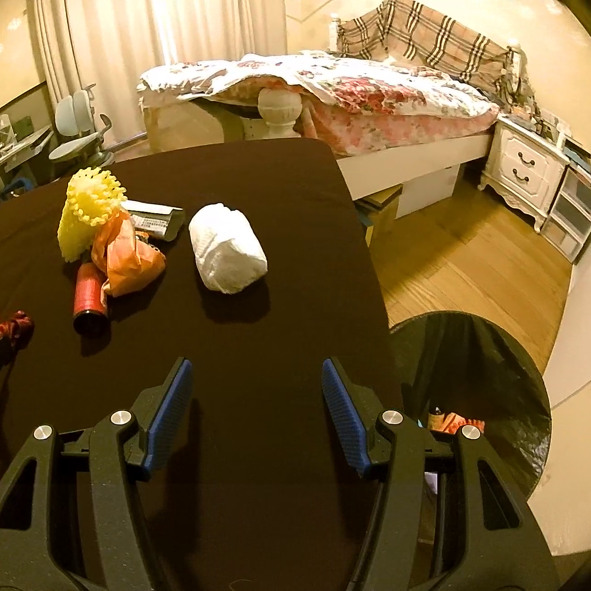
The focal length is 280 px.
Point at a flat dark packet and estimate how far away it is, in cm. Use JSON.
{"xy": [154, 218], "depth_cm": 19.8}
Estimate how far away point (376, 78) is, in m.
0.608
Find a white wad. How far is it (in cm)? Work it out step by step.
Location: (227, 252)
Opposite edges: (195, 261), (254, 233)
Span in the image = sqrt((254 - 195)^2 + (261 - 233)^2) = 65 px
Physical span ≈ 3.6 cm
Depth = focal length * physical span / span in the image = 280 * 3.6 / 65 = 15.5 cm
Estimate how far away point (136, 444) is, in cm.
6.2
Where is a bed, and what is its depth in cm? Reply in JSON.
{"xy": [348, 100], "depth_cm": 53.1}
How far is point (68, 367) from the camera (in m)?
0.142
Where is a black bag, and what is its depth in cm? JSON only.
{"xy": [480, 359], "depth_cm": 25.6}
